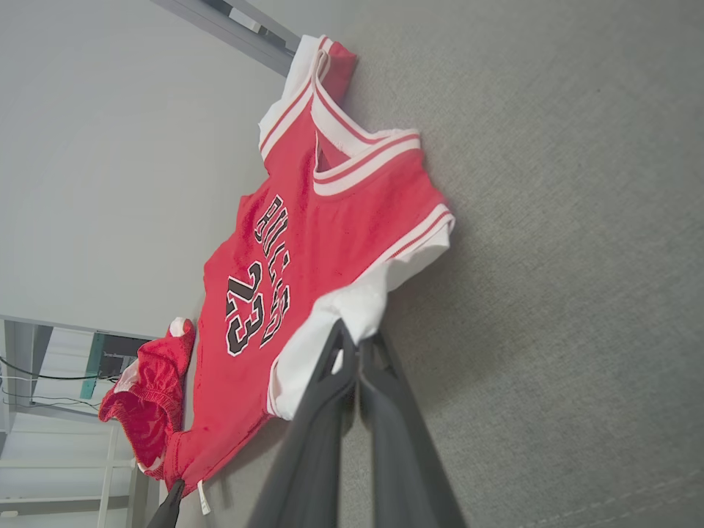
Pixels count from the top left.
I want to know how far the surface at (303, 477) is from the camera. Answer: 60 mm
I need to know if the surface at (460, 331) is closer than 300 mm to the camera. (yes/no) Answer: yes
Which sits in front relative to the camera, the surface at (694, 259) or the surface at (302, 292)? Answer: the surface at (694, 259)
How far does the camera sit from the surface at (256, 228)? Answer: 397 mm
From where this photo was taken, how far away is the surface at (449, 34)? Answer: 238 mm
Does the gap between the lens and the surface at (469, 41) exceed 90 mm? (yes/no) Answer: yes
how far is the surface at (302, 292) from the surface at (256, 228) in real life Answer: 156 mm
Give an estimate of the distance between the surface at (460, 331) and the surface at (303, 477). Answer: 136 mm
